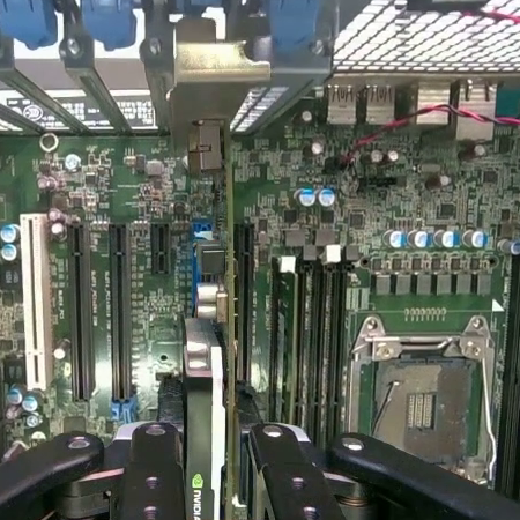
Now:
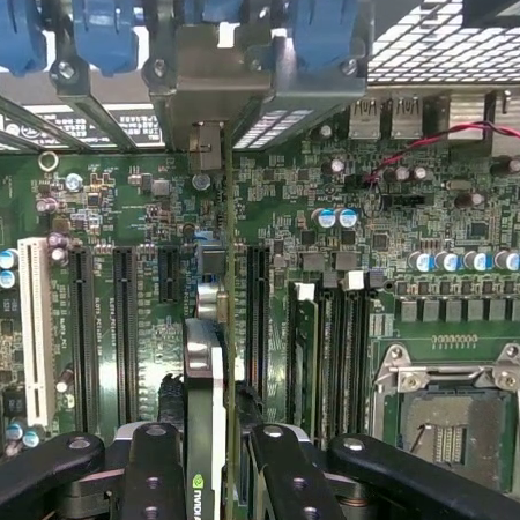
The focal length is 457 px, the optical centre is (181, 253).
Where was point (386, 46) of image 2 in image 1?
[355, 34]
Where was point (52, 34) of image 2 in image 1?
[61, 15]
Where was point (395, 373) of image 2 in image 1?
[370, 343]
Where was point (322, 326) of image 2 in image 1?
[303, 298]
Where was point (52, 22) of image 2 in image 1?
[62, 4]
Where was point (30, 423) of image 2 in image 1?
[29, 387]
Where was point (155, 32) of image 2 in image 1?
[151, 15]
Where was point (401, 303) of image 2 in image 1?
[376, 277]
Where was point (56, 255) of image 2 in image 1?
[55, 230]
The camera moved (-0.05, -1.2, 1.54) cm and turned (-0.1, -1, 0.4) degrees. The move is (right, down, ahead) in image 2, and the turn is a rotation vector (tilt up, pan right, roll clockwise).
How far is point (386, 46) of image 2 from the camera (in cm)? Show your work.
Match in image 1: (355, 34)
Lens distortion: small
Without the rotation = (355, 34) rotated by (0.1, 1, -0.4) degrees = (363, 30)
Parallax in x = 363 - 386 = -23 px
Pixels from centre = 363 - 181 = 182 px
Depth = (focal length * move right - pixels from centre * move ahead) / parallax = (457 * (-0.05) - 182 * 1.54) / (-23) = (-22.85 - 280.28) / (-23) = -303.13 / (-23) = 13.2 cm
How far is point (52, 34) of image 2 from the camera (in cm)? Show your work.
Match in image 1: (61, 15)
Lens distortion: small
Without the rotation = (61, 15) rotated by (0.1, 1, -0.4) degrees = (68, 16)
Parallax in y = 16 - 34 = -18 px
Pixels from centre = 16 - 253 = -237 px
Depth = (focal length * move down - pixels from centre * move ahead) / parallax = (457 * (-1.2) - (-237) * 1.54) / (-18) = (-548.4 - (-364.98)) / (-18) = -183.42 / (-18) = 10.2 cm
